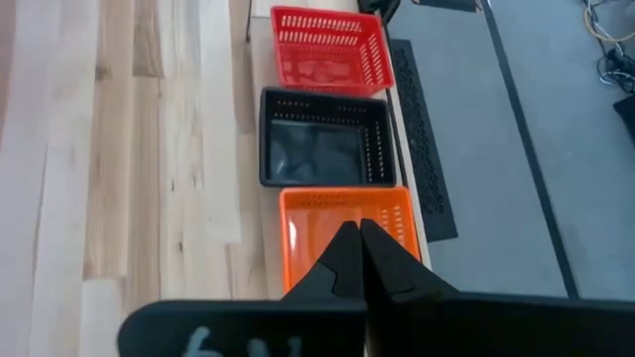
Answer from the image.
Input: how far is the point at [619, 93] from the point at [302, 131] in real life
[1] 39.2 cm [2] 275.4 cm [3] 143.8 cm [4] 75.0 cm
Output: [2] 275.4 cm
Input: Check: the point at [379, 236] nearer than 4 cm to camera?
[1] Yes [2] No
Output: [2] No
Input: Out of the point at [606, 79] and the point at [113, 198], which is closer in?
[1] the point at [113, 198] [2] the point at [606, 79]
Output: [1] the point at [113, 198]
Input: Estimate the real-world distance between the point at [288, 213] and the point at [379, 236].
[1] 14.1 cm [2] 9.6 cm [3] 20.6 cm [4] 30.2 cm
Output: [4] 30.2 cm
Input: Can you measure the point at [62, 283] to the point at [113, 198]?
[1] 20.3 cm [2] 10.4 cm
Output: [2] 10.4 cm
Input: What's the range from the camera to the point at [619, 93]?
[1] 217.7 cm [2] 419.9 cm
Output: [1] 217.7 cm
